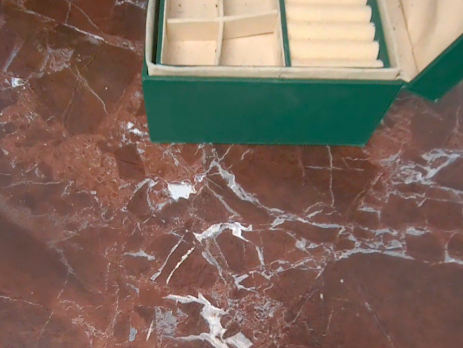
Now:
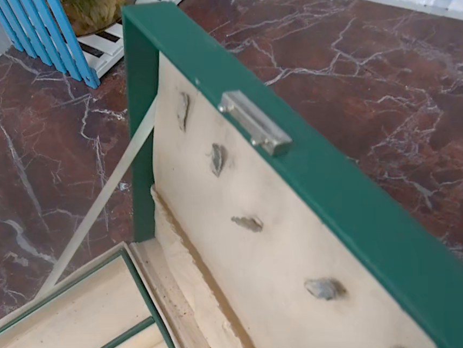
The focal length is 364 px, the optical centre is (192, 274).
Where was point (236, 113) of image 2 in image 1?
out of view
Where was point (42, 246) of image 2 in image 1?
out of view
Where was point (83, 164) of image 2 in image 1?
out of view
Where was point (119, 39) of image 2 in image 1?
out of view
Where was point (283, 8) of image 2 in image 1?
out of view
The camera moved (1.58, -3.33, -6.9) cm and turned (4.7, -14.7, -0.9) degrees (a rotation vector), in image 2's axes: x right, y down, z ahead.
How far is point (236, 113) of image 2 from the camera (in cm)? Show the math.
In image 1: out of view, so can't triangulate
Depth by eye ≈ 13.1 cm
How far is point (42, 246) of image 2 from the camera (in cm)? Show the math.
In image 1: out of view, so can't triangulate
Depth by eye ≈ 41.1 cm
